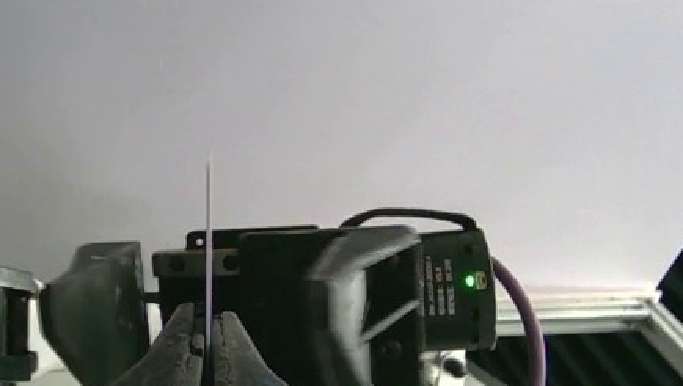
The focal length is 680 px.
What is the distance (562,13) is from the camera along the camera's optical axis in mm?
683

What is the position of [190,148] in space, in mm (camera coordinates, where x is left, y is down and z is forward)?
(151, -45, 667)

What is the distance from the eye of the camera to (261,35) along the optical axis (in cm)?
62.1

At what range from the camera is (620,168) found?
82.7cm

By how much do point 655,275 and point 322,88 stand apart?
0.546 m

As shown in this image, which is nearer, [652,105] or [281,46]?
[281,46]

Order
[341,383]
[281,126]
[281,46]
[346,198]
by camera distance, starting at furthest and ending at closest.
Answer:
[346,198] > [281,126] > [281,46] > [341,383]

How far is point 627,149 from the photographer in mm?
810

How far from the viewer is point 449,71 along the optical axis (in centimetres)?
69.0

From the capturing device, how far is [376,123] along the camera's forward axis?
0.706 metres

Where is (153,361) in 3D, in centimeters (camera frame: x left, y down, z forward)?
(2.9, 2.6, 10.2)

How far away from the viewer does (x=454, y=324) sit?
317mm

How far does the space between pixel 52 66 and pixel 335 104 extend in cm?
27.0

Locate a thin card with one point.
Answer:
(208, 231)

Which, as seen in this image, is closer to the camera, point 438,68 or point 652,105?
point 438,68

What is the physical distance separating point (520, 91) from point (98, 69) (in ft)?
1.362

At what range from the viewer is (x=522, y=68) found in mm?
710

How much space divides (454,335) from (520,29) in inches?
17.30
